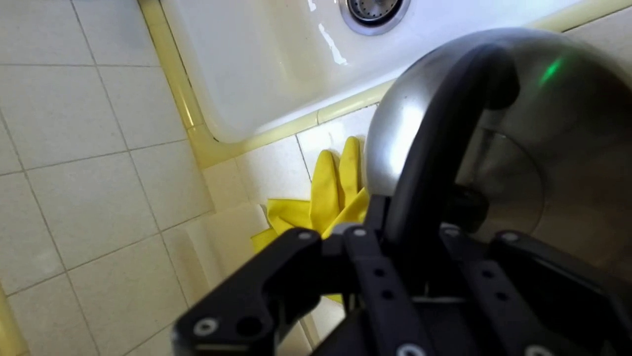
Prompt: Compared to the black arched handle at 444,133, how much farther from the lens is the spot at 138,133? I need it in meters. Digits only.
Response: 0.354

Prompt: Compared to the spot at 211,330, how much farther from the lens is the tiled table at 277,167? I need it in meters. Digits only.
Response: 0.377

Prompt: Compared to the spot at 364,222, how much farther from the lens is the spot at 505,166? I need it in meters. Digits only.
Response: 0.028

